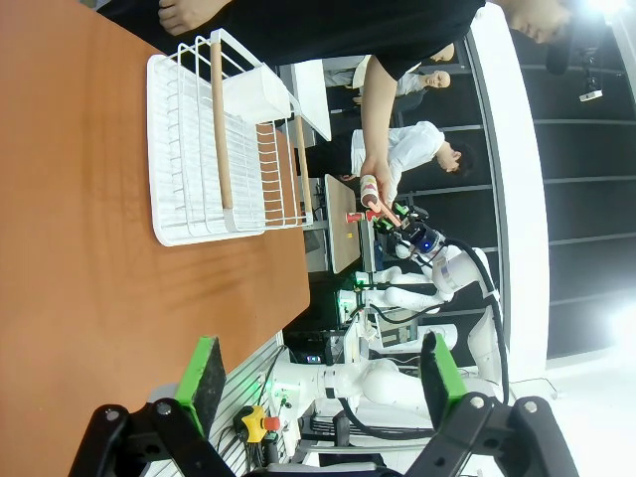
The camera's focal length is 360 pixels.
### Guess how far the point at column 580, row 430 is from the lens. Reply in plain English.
That's 7.4 ft.

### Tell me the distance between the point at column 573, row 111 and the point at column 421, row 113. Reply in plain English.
I get 5.6 ft.

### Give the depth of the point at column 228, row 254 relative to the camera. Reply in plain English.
About 2.3 ft.

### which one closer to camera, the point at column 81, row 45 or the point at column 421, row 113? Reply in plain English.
The point at column 81, row 45 is in front.

